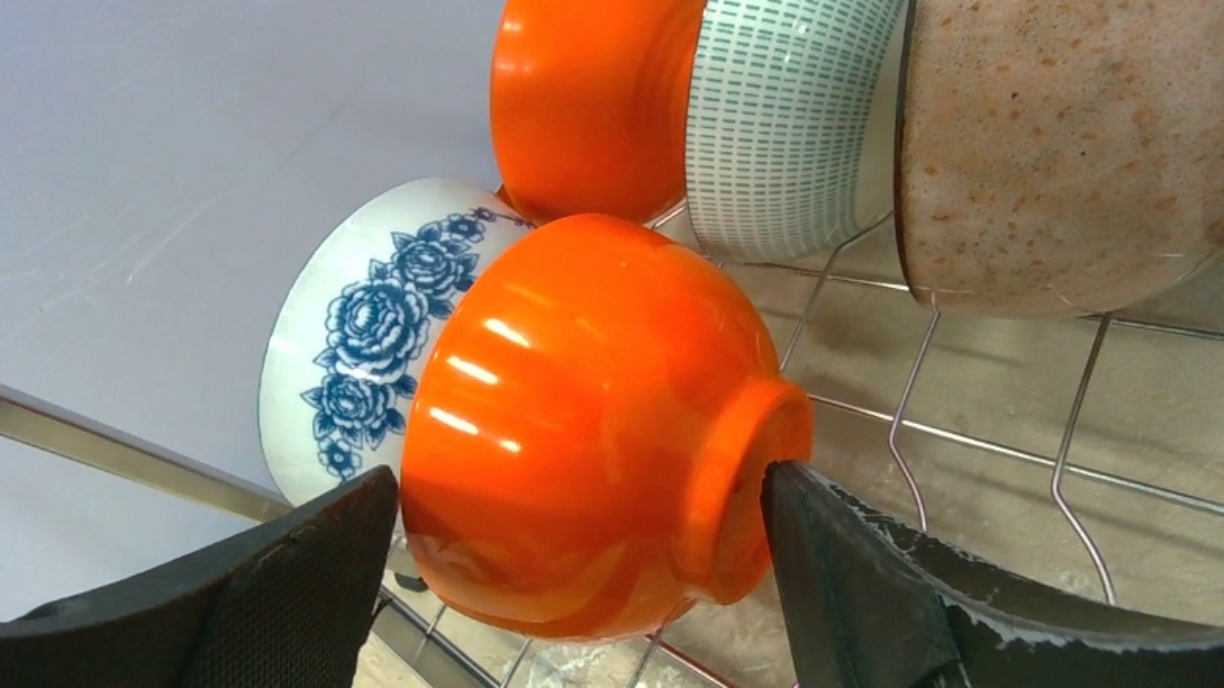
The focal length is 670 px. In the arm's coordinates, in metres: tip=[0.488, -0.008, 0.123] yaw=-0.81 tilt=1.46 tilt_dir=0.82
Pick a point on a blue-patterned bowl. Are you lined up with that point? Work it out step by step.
Blue-patterned bowl: at (388, 275)
Spot straight below the gripper: (590, 475)
Offset right in the picture ≈ -0.042 m
Offset up in the picture ≈ 0.051 m
Picture right, in the arm's axes = (cos(yaw), sin(yaw)) = (cos(-0.81), sin(-0.81)) = (0.689, -0.724)
Picture up, in the arm's axes = (-sin(yaw), cos(yaw)) = (0.724, 0.689)
Move = offset right · picture right + offset up · picture up = -0.042 · (0.689, -0.724) + 0.051 · (0.724, 0.689) = (0.008, 0.066) m
Target = tip + move = (0.488, -0.008) + (0.008, 0.066) = (0.496, 0.058) m
Distance to move = √(0.008² + 0.066²) = 0.066 m
Lined up (within 0.02 m)? 0.066 ≥ 0.02, so no
